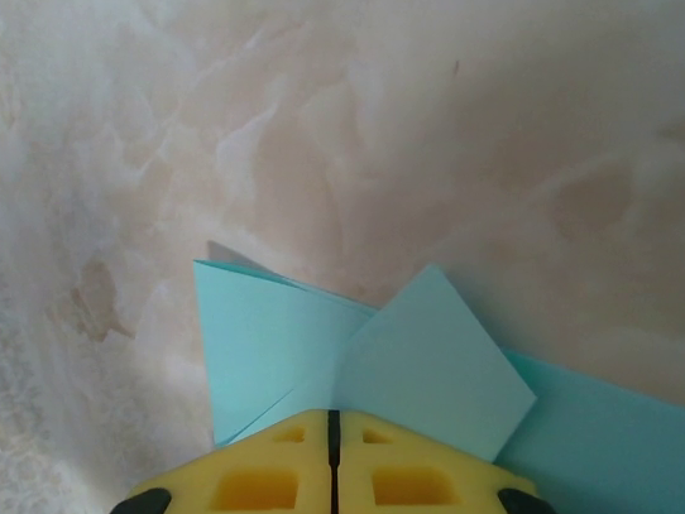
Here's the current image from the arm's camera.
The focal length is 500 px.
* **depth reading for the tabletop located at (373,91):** 7.3 cm
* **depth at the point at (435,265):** 7.3 cm
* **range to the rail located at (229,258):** no rail in this image
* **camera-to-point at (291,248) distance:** 9.3 cm
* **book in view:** no
